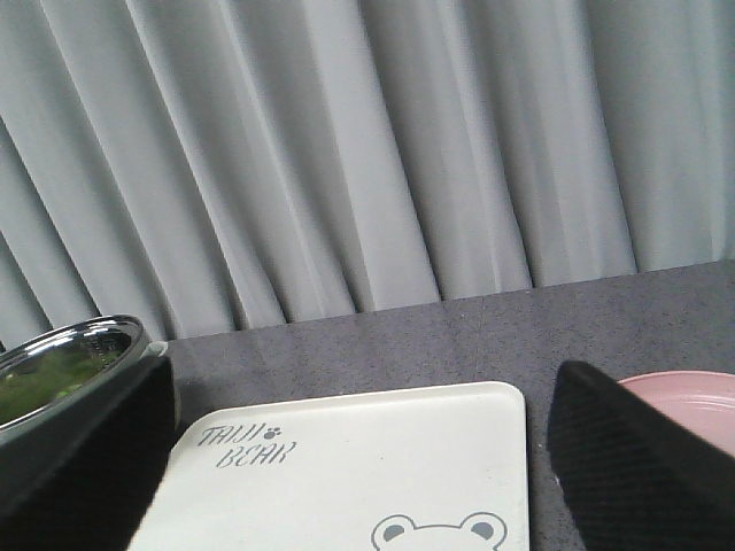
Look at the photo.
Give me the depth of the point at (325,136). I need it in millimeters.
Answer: 771 mm
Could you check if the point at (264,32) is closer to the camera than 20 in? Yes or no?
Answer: no
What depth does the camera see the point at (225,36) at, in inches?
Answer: 29.0 in
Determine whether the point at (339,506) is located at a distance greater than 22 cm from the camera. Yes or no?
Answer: yes
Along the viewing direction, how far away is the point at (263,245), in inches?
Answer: 34.2 in
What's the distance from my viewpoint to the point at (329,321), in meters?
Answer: 0.861 m
